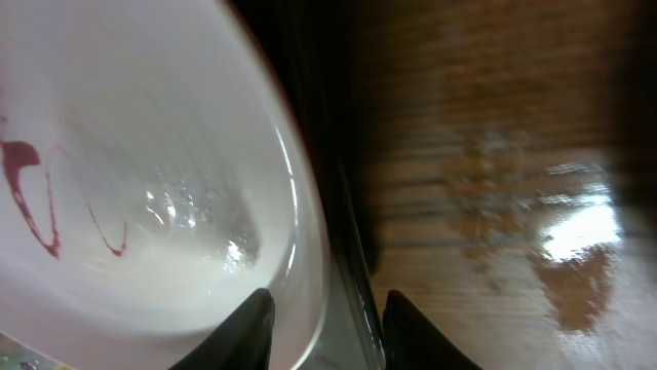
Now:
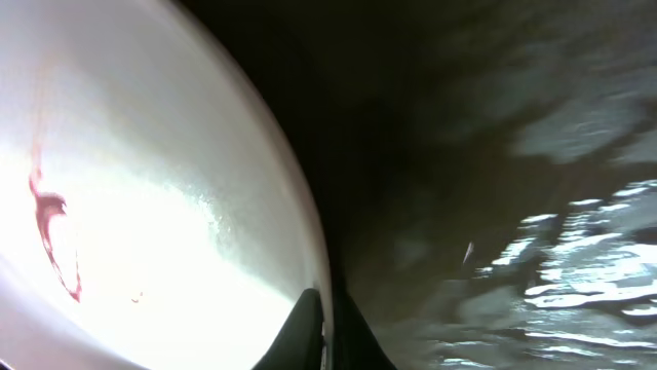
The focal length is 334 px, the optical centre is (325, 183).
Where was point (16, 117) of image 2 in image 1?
out of view
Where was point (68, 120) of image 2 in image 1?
out of view
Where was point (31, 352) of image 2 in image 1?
out of view
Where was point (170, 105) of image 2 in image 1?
out of view
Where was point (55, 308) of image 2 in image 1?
out of view
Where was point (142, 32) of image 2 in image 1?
out of view
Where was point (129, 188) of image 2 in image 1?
out of view
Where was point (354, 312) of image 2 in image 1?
on the gripper
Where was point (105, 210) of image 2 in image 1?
out of view
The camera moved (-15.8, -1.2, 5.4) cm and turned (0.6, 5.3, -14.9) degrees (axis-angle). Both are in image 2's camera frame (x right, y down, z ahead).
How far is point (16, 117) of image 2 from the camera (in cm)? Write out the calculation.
In image 1: out of view, so can't triangulate
Depth by eye: about 10.8 cm
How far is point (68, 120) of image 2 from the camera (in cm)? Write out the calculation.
In image 1: out of view, so can't triangulate
Depth by eye: about 10.3 cm
